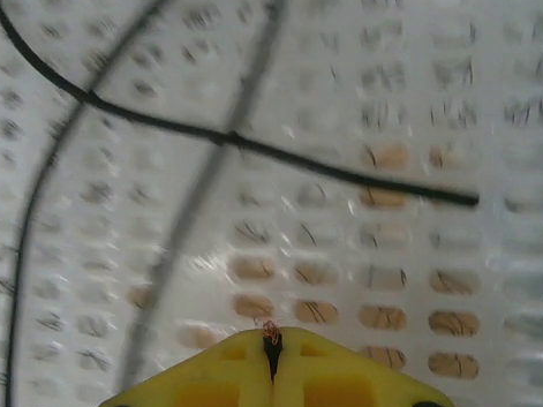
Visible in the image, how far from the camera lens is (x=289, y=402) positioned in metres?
0.065

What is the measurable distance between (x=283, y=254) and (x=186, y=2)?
0.073 meters

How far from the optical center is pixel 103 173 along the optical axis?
0.128m

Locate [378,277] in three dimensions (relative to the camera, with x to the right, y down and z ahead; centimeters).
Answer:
(2.6, 1.8, 10.9)

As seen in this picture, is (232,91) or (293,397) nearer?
(293,397)

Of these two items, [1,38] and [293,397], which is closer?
[293,397]

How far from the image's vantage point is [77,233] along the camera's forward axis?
0.130 m

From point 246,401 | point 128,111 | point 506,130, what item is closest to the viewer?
point 246,401

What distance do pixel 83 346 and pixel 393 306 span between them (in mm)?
88

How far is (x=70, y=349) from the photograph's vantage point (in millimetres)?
131

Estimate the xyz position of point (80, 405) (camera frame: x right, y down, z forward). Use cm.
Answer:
(-5.5, 5.8, 13.1)

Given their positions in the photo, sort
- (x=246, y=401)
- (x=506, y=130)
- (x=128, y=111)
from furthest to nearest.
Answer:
(x=128, y=111) > (x=506, y=130) > (x=246, y=401)

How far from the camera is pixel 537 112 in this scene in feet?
0.326

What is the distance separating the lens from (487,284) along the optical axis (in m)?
0.103

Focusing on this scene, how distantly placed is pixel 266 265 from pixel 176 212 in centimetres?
2.9

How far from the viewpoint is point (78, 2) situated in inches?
5.08

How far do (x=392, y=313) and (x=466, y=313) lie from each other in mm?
16

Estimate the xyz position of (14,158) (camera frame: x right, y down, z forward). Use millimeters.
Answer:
(-79, -14, 136)

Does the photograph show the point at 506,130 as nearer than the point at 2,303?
Yes

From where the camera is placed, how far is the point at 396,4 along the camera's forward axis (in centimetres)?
10.7

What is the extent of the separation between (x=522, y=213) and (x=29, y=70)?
14.1cm

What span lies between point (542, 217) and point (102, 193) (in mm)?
112

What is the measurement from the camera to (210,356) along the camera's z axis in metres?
0.079
